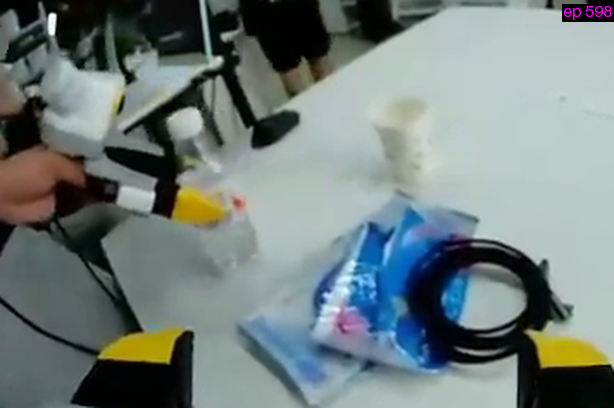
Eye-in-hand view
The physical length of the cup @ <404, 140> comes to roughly 0.098m.
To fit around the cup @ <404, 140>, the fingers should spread 0.054m.
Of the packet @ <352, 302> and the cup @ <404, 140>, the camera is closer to the packet.
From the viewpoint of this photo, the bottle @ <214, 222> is 0.313m away.
